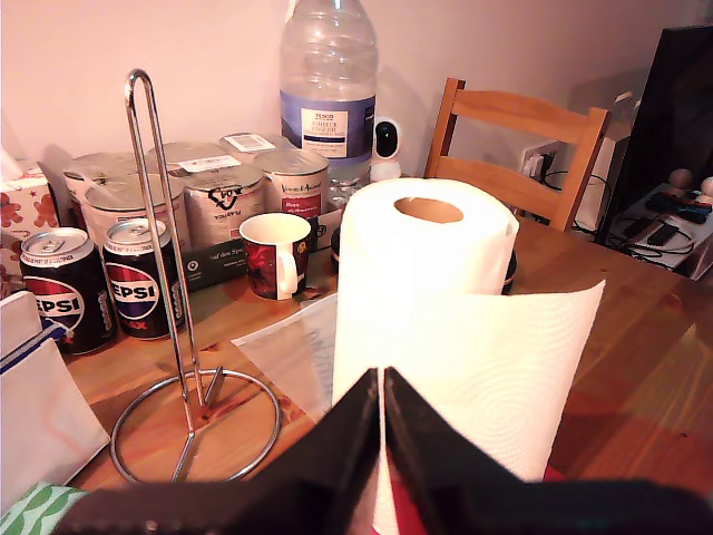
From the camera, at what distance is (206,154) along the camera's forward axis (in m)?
0.673

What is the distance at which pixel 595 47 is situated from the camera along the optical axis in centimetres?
142.9

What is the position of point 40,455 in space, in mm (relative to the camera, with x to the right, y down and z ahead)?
(-226, 127, 353)

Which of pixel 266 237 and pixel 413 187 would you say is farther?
pixel 266 237

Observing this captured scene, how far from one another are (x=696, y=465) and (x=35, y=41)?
2.623 ft

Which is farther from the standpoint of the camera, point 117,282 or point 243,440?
point 117,282

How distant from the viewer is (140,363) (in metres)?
0.496

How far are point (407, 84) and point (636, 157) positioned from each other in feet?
2.500

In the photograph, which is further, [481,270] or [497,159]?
[497,159]

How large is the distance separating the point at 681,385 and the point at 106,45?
29.90 inches

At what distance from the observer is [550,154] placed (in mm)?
1490

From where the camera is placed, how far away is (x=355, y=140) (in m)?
0.792

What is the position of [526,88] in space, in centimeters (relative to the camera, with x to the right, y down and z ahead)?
(41.2, -47.0, 128.7)

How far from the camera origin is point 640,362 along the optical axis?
530 mm

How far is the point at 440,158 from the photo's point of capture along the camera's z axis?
3.400ft

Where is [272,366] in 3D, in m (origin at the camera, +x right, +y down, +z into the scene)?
(-0.091, 0.092, 0.499)

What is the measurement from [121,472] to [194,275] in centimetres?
26.0

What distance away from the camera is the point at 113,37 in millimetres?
631

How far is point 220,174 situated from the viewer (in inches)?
24.31

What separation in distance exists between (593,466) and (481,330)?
257 millimetres

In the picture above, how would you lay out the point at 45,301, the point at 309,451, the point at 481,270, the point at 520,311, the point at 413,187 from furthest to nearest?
1. the point at 45,301
2. the point at 413,187
3. the point at 481,270
4. the point at 520,311
5. the point at 309,451

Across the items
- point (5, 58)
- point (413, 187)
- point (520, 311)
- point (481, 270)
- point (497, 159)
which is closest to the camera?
point (520, 311)

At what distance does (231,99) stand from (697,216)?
1567mm
